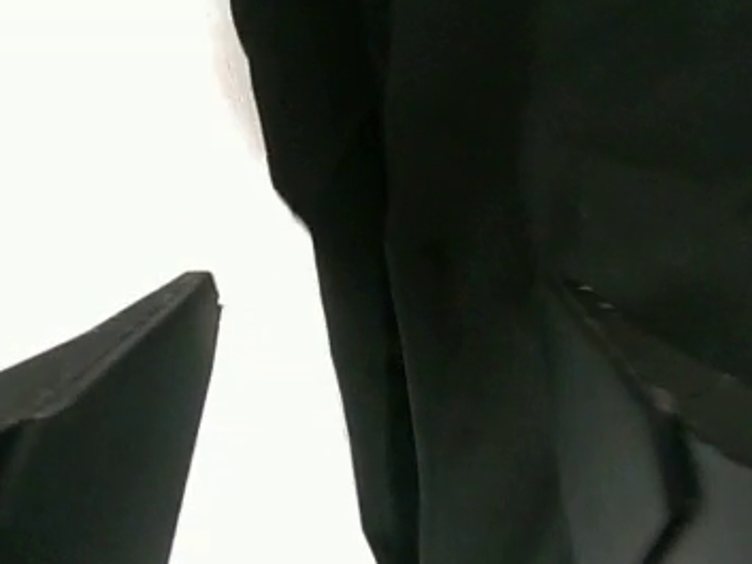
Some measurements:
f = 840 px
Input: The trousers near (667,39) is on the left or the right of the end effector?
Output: Right.
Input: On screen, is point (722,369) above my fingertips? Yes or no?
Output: No.
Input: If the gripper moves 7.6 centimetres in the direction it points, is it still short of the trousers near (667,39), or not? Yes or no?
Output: No.
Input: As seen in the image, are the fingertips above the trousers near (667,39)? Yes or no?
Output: No.
